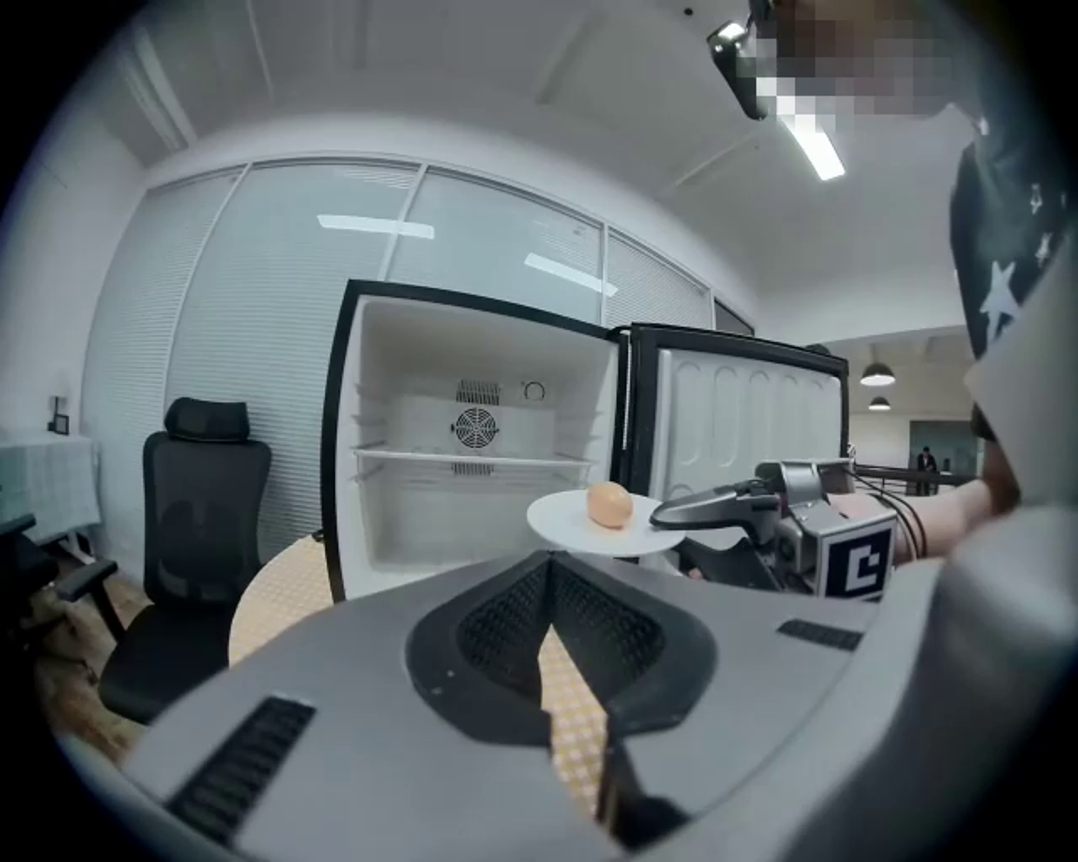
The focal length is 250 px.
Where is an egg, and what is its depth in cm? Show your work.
Pixel: (608, 500)
Opposite edges: (587, 505), (632, 505)
Span in the image = 632 − 587 = 45 px
Actual span ≈ 4.2 cm
Distance = focal length × actual span ÷ span in the image = 250 × 4.2 ÷ 45 = 23.3 cm
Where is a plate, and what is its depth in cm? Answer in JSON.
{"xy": [560, 519], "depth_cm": 22.3}
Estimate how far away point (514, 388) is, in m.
0.543
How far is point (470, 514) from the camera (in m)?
0.510
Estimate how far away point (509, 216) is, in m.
1.104
